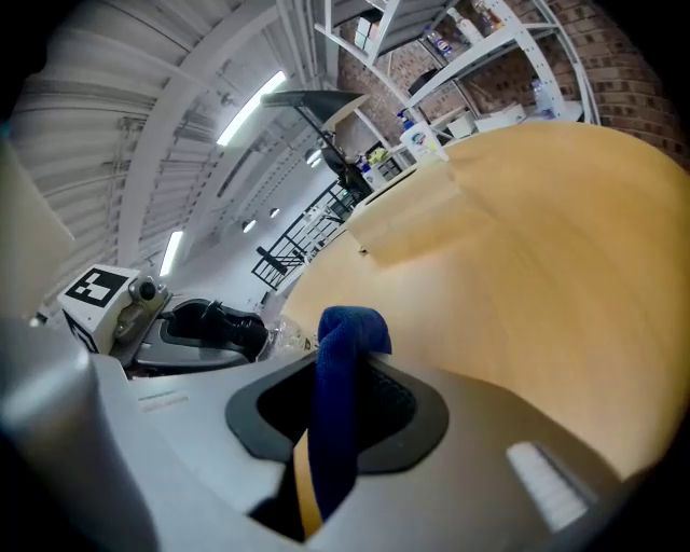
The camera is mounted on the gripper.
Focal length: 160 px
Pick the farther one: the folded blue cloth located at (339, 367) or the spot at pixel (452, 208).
My answer is the spot at pixel (452, 208).
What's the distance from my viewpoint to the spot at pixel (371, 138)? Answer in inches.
I'd say 107.0 in.
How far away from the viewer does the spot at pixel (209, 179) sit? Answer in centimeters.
I'd say 236.7 cm.
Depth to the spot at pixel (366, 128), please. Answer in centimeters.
Close to 256.9 cm.
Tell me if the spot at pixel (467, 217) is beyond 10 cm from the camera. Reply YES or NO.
YES.
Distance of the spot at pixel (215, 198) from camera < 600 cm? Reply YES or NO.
YES.
